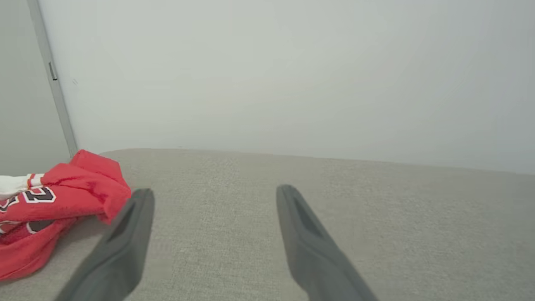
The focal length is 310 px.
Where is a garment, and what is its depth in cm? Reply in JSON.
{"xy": [2, 234], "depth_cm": 27.8}
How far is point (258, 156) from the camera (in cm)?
49.3
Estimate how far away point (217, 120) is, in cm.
67.6
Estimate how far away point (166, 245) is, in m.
0.30
